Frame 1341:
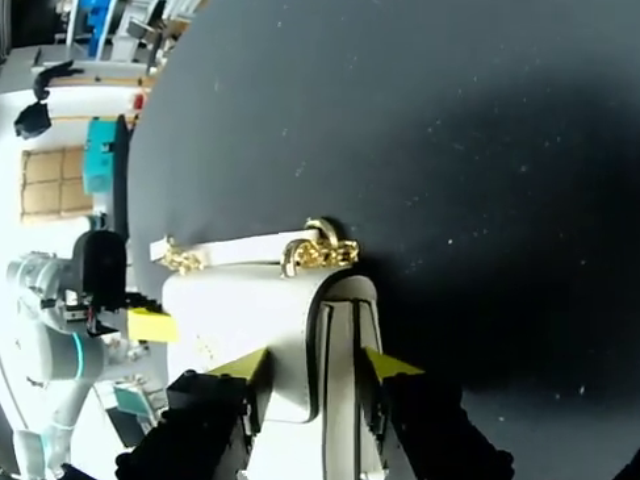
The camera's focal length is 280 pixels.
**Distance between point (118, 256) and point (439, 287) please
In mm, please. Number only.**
323

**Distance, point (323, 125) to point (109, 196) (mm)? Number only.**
1464

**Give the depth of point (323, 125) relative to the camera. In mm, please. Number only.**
130

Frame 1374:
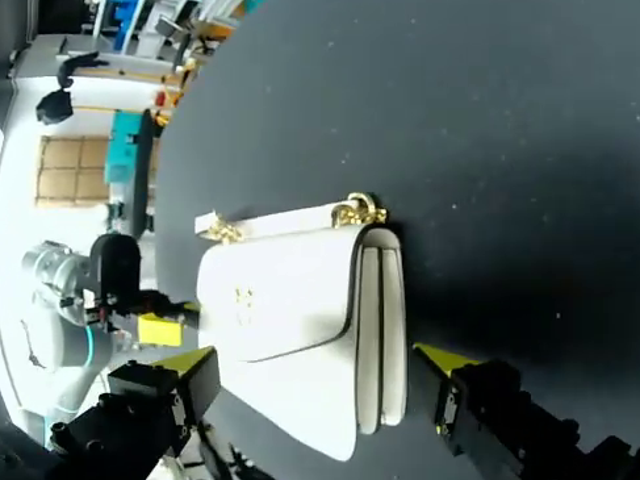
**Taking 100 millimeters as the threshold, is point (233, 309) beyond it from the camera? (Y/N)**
Y.

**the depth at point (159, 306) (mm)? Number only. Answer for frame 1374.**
285

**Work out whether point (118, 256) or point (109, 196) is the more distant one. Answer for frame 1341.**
point (109, 196)

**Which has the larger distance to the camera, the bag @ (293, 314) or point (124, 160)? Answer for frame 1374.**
point (124, 160)

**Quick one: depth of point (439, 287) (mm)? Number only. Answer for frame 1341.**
97

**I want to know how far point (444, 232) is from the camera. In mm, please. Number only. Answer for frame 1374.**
140

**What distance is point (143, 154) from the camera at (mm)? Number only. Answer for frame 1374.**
1161

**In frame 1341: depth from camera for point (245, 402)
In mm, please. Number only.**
71

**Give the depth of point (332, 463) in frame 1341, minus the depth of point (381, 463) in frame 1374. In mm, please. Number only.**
-67

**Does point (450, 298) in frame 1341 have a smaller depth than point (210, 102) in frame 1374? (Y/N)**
Y.

